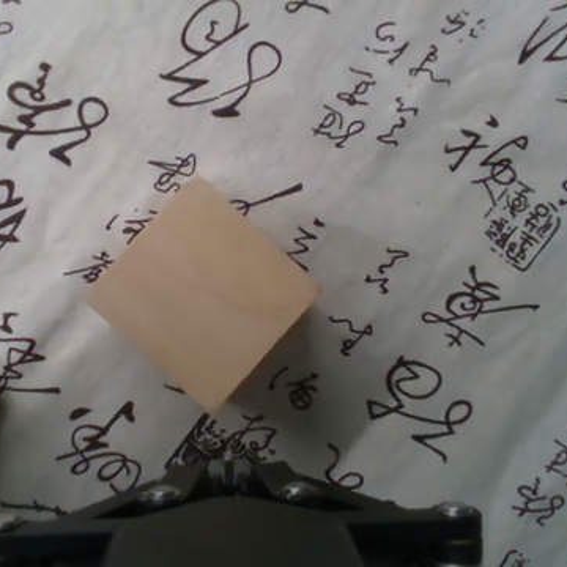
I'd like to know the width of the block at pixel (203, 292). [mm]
61 mm

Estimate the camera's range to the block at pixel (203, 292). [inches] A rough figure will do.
10 in

